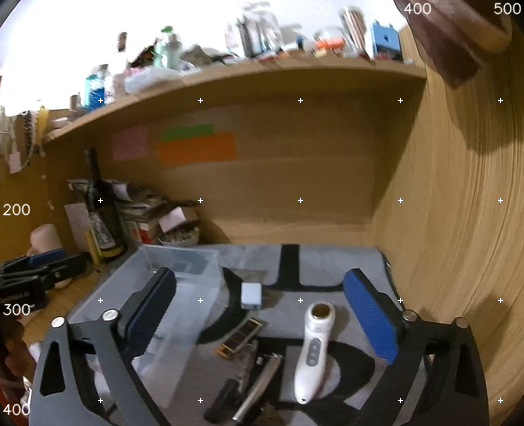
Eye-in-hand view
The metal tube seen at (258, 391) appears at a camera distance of 172 mm.
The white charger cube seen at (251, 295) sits 307 mm from the camera.
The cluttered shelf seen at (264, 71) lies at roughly 208 mm from the camera.
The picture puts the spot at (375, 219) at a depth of 429 mm.
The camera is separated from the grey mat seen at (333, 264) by 395 mm.
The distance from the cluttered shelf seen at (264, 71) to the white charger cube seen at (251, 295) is 306 mm.
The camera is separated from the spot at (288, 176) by 465 mm.
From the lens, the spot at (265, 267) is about 414 mm away.
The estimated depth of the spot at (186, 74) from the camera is 218 mm.
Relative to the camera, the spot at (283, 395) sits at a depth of 172 mm.
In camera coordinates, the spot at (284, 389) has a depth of 180 mm.
